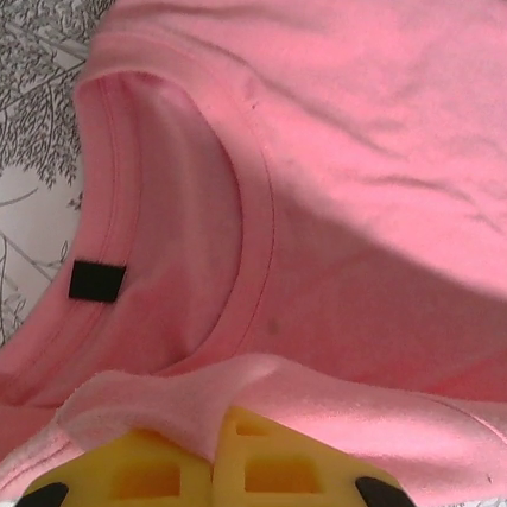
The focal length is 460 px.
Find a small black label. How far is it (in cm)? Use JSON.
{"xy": [96, 281], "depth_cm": 19.0}
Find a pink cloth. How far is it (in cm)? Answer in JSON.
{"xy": [331, 158], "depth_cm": 22.2}
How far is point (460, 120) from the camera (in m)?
0.246
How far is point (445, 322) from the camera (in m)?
0.256
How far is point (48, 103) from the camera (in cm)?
18.2
